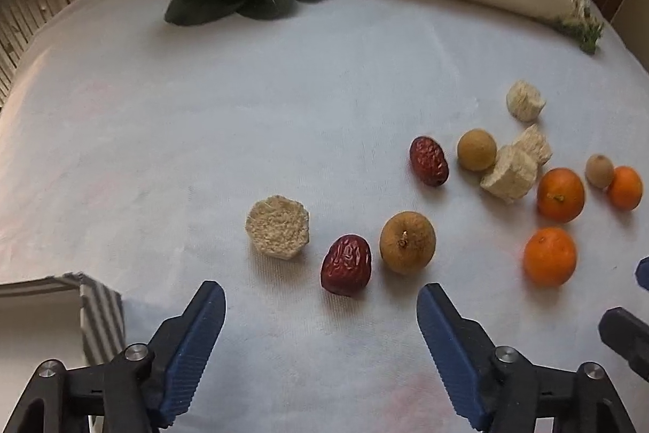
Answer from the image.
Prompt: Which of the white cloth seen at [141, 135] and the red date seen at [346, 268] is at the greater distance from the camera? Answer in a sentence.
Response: Between the white cloth seen at [141, 135] and the red date seen at [346, 268], the more distant from the lens is the white cloth.

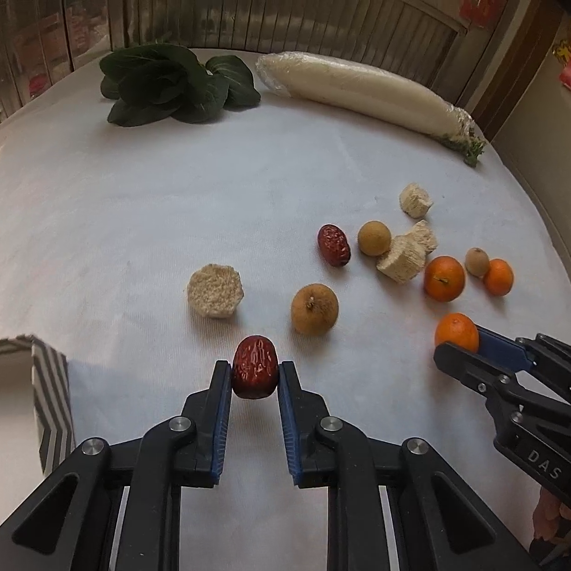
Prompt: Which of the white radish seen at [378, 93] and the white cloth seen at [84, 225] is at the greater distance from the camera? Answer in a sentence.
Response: Between the white radish seen at [378, 93] and the white cloth seen at [84, 225], the more distant from the lens is the white radish.

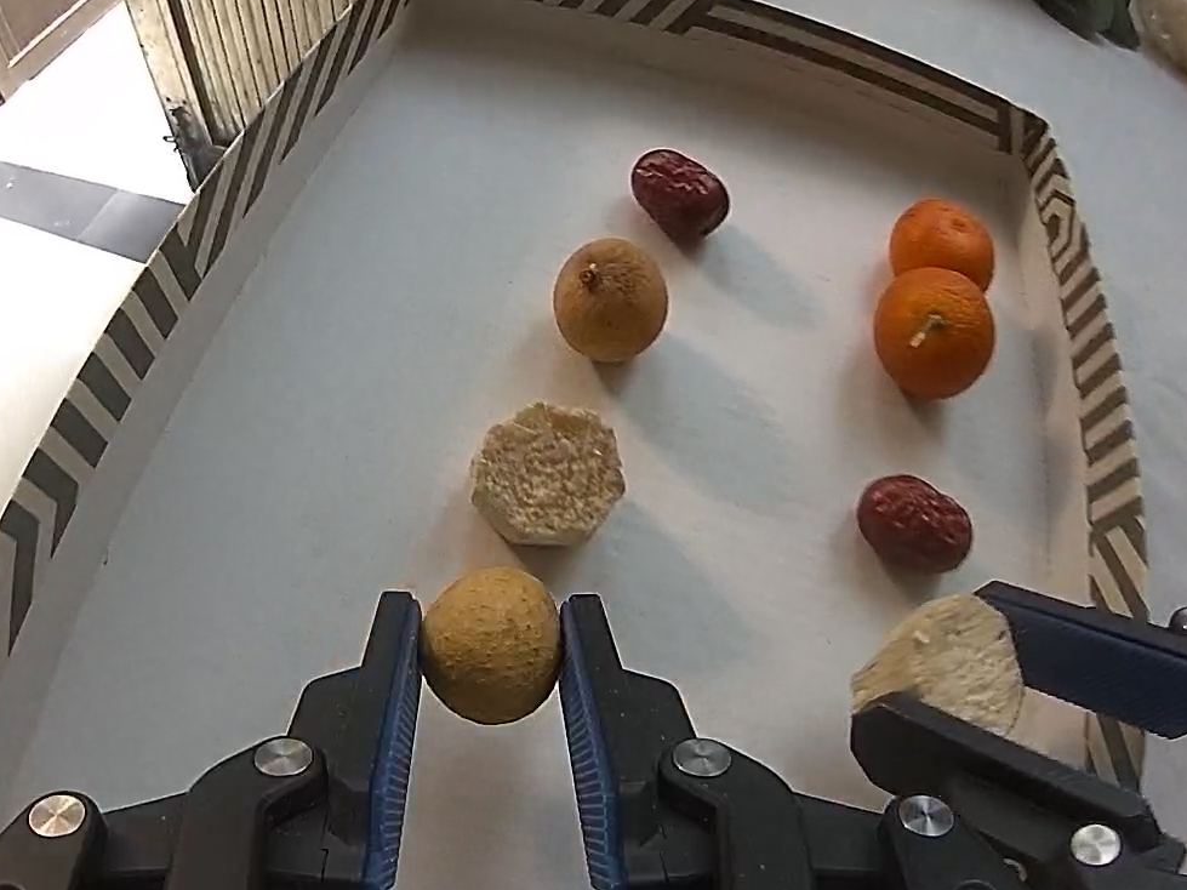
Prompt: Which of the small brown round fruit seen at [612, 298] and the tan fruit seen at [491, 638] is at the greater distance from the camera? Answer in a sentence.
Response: Between the small brown round fruit seen at [612, 298] and the tan fruit seen at [491, 638], the more distant from the lens is the small brown round fruit.

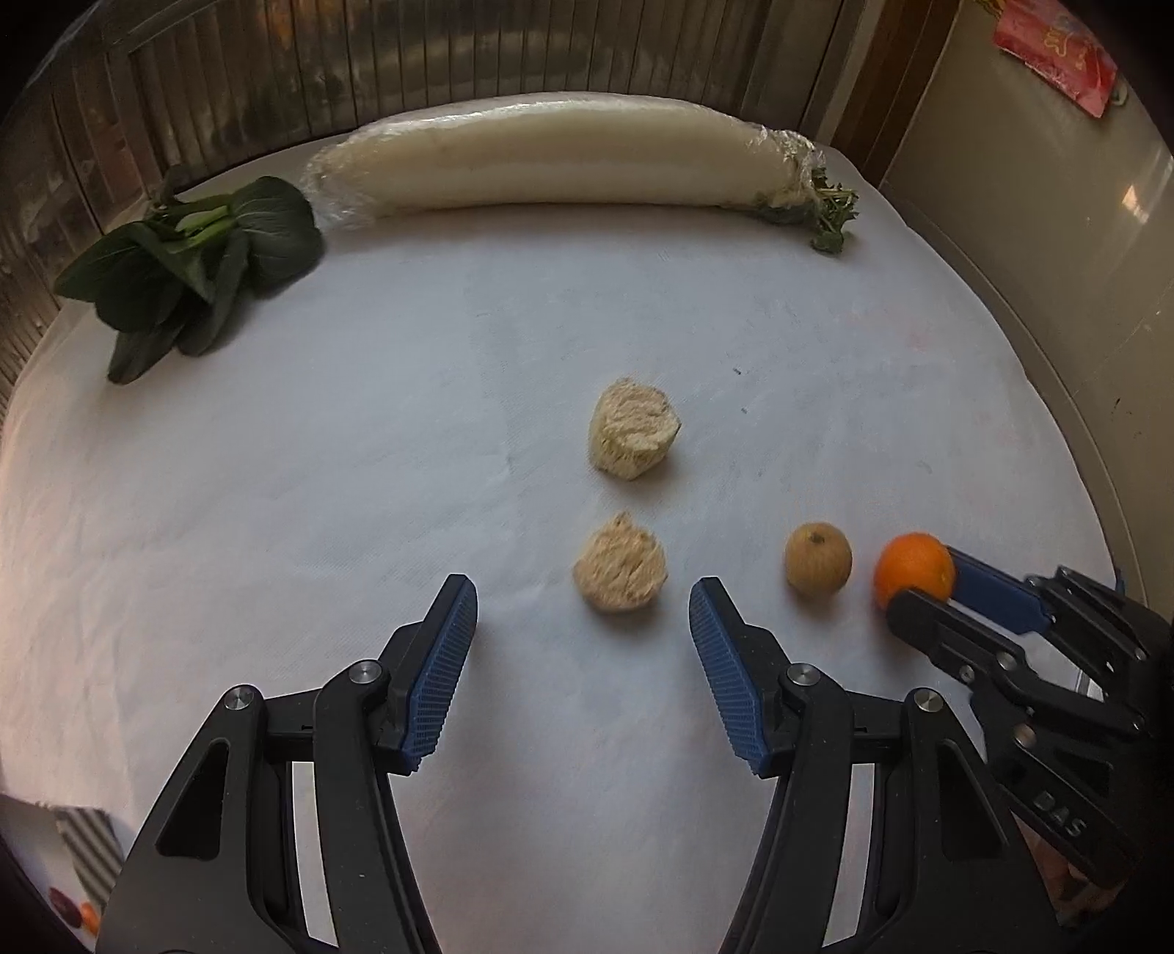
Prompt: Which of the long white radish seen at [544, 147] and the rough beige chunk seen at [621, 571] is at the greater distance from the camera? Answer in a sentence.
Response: Between the long white radish seen at [544, 147] and the rough beige chunk seen at [621, 571], the more distant from the lens is the long white radish.

